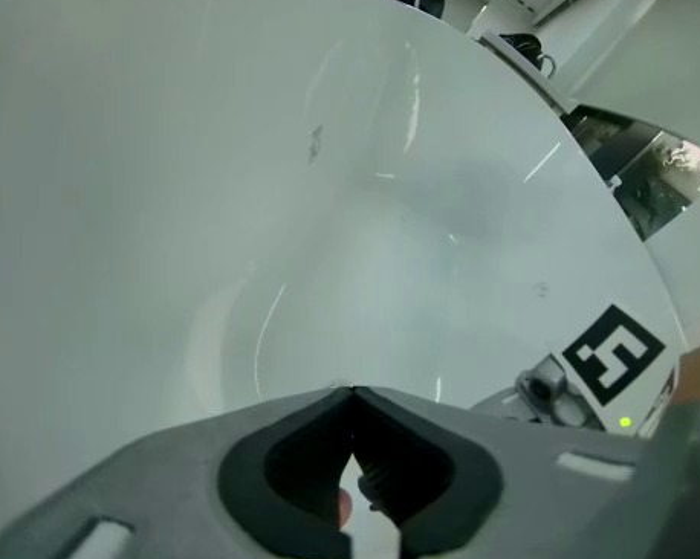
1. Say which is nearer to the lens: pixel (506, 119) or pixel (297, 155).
pixel (297, 155)
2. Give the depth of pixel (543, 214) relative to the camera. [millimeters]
467
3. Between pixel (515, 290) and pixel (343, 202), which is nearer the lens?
pixel (515, 290)
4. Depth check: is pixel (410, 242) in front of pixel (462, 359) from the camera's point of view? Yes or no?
No
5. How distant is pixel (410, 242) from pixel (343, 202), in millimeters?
207
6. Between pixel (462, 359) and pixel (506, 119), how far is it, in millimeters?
759
